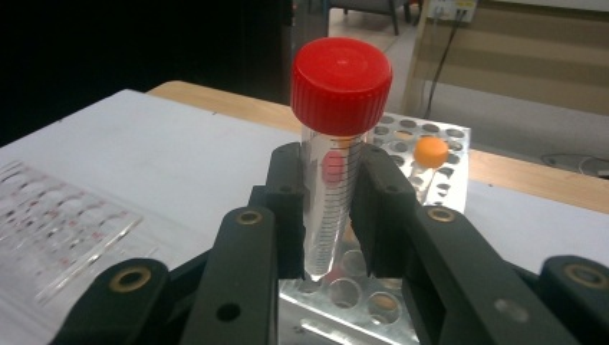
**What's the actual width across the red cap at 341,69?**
0.018 meters

